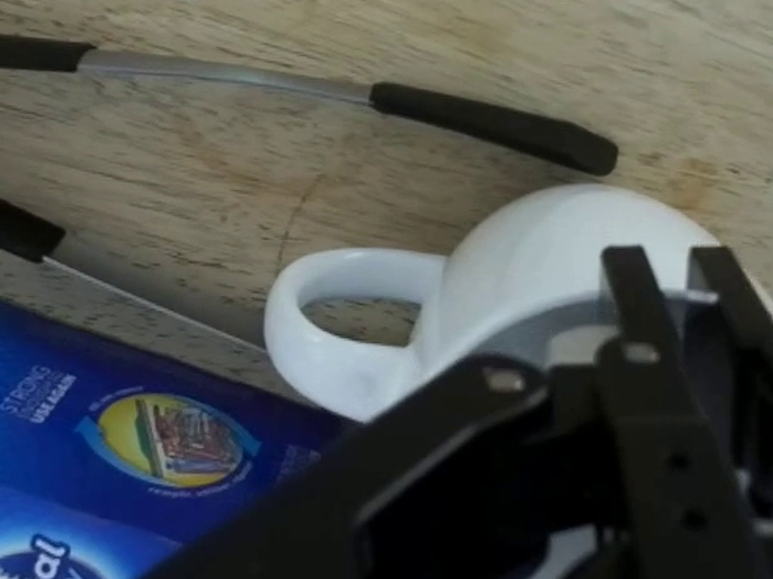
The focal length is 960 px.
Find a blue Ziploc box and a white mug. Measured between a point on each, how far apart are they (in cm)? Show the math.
Blue Ziploc box: at (1, 442), depth ≈ 23.8 cm
White mug: at (520, 271), depth ≈ 20.3 cm
Difference in the image plane ≈ 13.5 cm
Depth difference = 23.8 - 20.3 = 3.5 cm
Total distance = √(difference in the image plane² + depth difference²) = √(13.5² + 3.5²) = 13.9 cm
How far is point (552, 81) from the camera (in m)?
0.28
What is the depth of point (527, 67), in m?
0.28
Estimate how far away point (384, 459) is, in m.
0.10
